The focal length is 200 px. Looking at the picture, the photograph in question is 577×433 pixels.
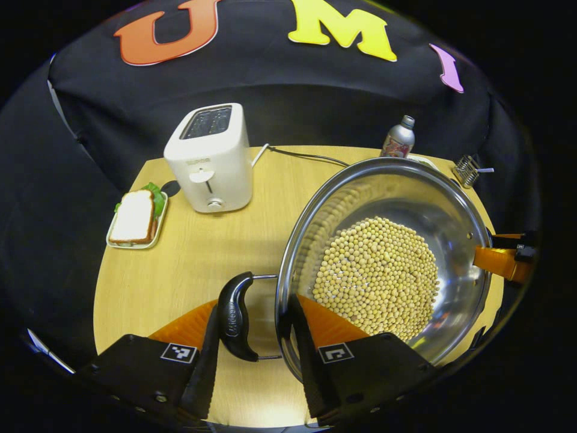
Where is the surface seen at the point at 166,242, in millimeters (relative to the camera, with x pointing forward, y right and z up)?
(284, -211, -51)

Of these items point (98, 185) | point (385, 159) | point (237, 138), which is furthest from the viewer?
point (98, 185)

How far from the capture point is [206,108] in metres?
0.30

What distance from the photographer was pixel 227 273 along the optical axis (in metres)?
0.27

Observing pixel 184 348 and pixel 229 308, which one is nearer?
pixel 184 348

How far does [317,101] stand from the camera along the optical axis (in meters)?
0.44

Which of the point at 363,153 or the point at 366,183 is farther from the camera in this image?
the point at 363,153

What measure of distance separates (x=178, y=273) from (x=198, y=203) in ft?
0.45

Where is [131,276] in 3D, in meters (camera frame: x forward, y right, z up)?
(0.232, -0.263, -0.118)

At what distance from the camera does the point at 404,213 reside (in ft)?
0.65

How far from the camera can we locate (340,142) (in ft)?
1.85

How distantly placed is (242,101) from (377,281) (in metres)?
0.52

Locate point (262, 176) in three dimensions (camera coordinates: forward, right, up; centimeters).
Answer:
(40.0, -5.4, 9.7)

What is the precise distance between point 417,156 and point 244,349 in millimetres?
658

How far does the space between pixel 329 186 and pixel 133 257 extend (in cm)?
34.3

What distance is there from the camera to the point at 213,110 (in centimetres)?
30.6

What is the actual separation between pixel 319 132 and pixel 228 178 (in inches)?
15.32

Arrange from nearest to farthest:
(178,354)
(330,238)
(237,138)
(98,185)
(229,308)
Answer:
(178,354)
(229,308)
(330,238)
(237,138)
(98,185)

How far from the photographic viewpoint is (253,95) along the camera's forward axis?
40.3cm

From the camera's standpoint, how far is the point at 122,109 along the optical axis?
0.996ft

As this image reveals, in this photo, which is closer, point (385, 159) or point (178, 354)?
point (178, 354)

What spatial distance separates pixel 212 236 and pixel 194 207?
7.1 centimetres

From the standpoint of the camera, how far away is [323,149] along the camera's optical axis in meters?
0.48
